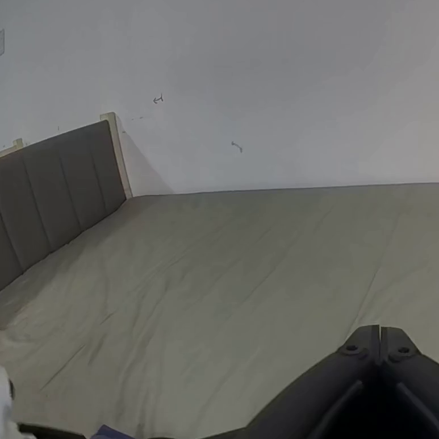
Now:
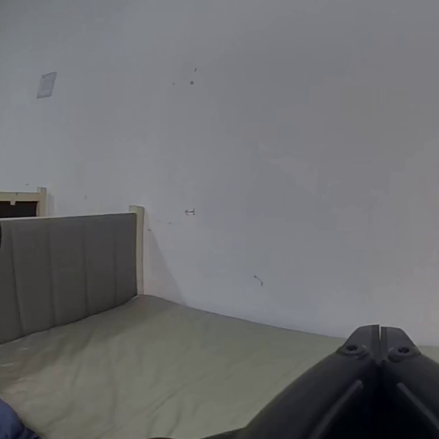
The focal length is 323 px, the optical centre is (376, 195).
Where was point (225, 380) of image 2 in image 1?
[212, 244]
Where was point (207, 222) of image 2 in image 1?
[176, 104]
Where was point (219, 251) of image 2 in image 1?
[193, 129]
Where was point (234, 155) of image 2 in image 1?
[190, 30]
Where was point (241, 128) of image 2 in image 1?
[192, 2]
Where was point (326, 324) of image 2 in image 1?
[311, 177]
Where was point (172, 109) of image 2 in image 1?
[122, 9]
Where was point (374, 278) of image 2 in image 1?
[351, 119]
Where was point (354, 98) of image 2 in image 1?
out of view
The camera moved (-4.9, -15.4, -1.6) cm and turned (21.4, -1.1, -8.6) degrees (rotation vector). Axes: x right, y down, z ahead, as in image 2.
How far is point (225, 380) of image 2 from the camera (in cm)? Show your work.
Match in image 1: (212, 244)
Lens distortion: too large to triangulate
Depth ~ 71.2 cm
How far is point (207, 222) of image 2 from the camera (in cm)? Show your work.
Match in image 1: (176, 104)
Lens distortion: too large to triangulate
Depth ~ 119.3 cm
